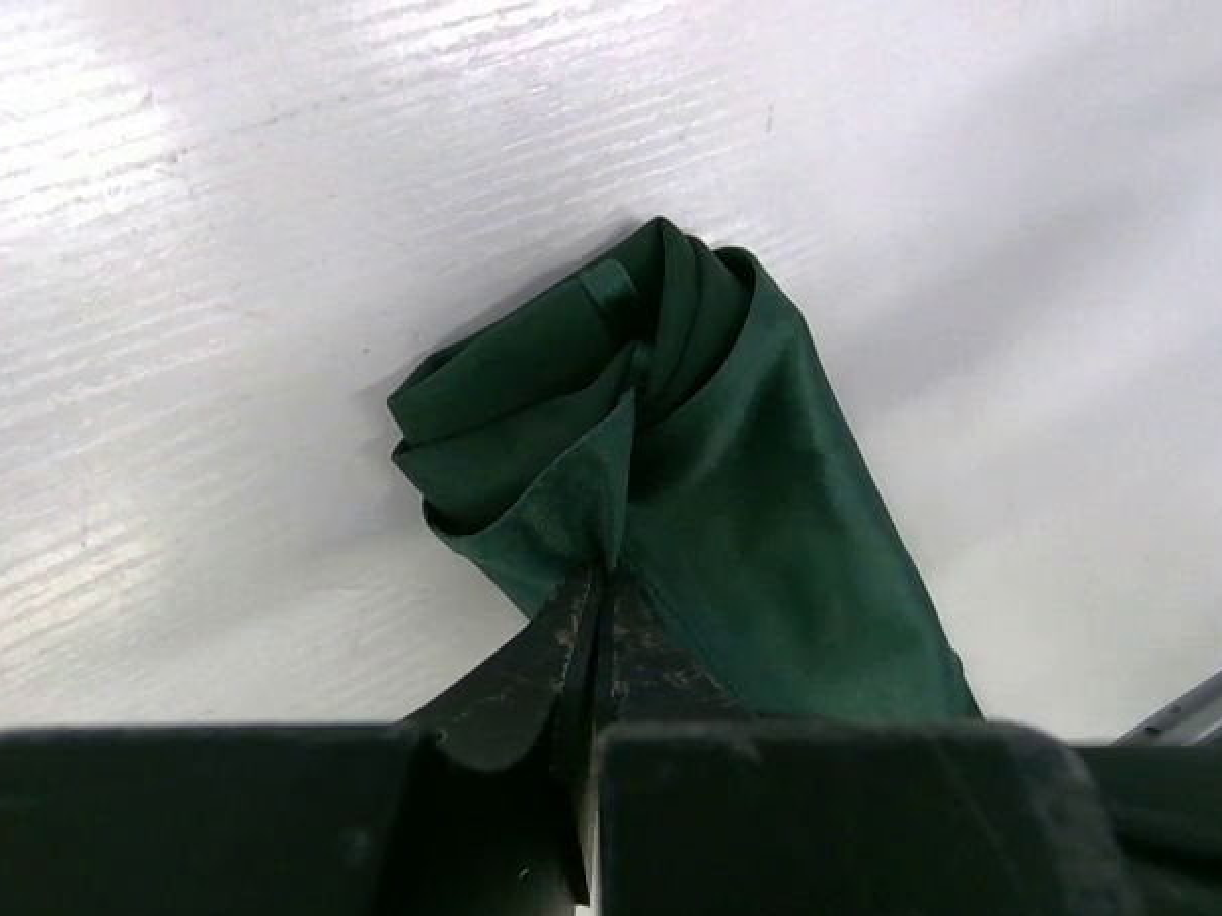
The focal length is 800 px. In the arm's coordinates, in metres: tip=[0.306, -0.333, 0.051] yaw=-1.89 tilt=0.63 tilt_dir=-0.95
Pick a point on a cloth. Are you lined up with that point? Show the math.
Cloth: at (645, 424)
Spot straight below the gripper: (541, 506)
Gap right in the picture ≈ 0.017 m
Gap up in the picture ≈ 0.023 m
Picture right, in the arm's axes = (cos(yaw), sin(yaw)) = (cos(-1.89), sin(-1.89)) = (-0.314, -0.949)
Picture up, in the arm's axes = (-sin(yaw), cos(yaw)) = (0.949, -0.314)
Move = gap right · picture right + gap up · picture up = 0.017 · (-0.314, -0.949) + 0.023 · (0.949, -0.314) = (0.016, -0.023) m
Goal = tip + move = (0.306, -0.333) + (0.016, -0.023) = (0.322, -0.356) m
Distance to move = √(0.016² + (-0.023)²) = 0.028 m
Lined up (within 0.02 m)? 0.028 ≥ 0.02, so no
